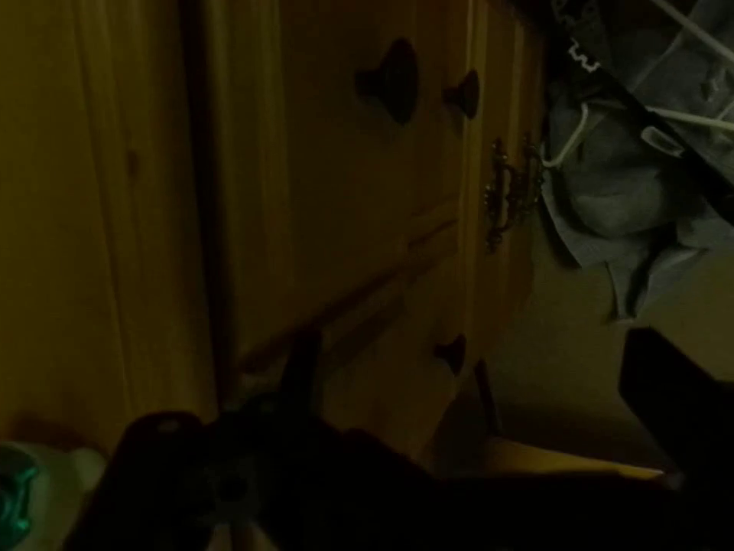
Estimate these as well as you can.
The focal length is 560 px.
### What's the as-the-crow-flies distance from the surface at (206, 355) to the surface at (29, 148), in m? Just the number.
0.076

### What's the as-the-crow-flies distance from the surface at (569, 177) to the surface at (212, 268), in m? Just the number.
0.654

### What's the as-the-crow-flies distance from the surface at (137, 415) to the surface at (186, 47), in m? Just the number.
0.106

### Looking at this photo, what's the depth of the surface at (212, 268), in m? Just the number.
0.166

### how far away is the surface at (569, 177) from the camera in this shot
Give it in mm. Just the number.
729

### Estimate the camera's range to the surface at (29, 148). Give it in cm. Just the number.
15.6

